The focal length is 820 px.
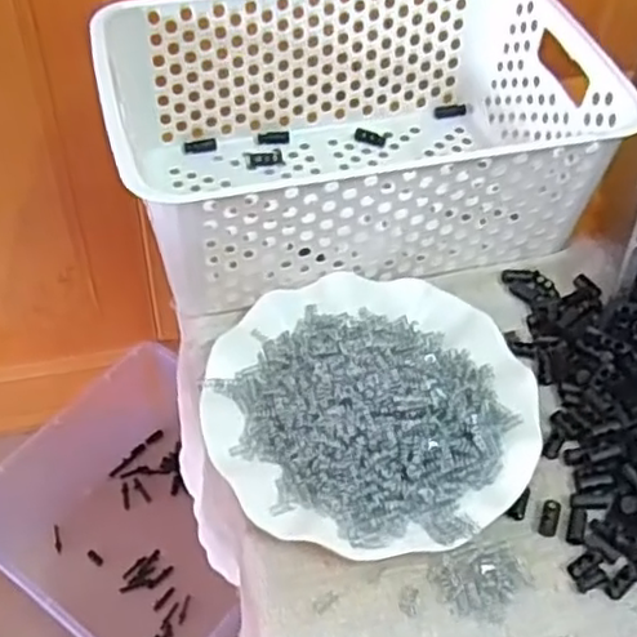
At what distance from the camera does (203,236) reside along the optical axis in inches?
17.76

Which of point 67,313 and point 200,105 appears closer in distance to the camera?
point 200,105

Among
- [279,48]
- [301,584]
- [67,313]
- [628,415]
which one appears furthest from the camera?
[67,313]

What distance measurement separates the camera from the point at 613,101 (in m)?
0.513

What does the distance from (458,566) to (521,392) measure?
108 mm

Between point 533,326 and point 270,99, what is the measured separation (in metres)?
0.260

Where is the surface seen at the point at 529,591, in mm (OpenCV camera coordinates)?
(106, 137, 410)

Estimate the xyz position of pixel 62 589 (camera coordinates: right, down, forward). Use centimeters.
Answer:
(-28.2, 29.9, 88.5)

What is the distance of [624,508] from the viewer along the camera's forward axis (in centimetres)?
43.5

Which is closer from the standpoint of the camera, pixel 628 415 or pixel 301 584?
pixel 301 584

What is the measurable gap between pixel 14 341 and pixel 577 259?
61.2 cm

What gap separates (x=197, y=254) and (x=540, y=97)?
28.7 centimetres

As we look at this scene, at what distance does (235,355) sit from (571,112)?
27.9cm

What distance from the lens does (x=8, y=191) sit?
2.461 ft

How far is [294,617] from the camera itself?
0.396m

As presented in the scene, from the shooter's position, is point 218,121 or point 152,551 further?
point 152,551

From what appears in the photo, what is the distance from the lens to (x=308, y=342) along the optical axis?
476 millimetres

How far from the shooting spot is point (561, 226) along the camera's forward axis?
1.770 ft

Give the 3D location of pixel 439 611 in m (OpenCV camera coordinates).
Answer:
(0.059, 0.144, 0.400)

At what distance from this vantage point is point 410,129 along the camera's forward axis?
655 mm

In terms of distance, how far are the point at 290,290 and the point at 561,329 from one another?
168 millimetres

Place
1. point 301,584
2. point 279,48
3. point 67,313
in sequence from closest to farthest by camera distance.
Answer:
point 301,584 < point 279,48 < point 67,313

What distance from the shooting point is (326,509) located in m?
0.413
